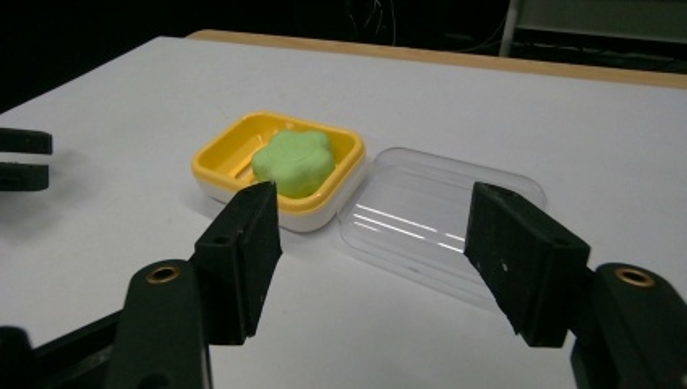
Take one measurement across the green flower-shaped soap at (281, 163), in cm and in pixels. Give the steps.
True span ≈ 6.2 cm
Endpoints: (251, 163), (334, 163)
Span in the image = 334 − 251 = 83 px
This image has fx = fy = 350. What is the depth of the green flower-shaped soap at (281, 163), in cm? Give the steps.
Distance = focal length × true span / span in the image = 350 × 6.2 / 83 = 26.1 cm
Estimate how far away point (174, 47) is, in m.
0.589
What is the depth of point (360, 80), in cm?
42.4
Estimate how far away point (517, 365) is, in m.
0.184
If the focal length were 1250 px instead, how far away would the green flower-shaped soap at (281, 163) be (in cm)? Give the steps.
Distance = focal length × true span / span in the image = 1250 × 6.2 / 83 = 93.4 cm
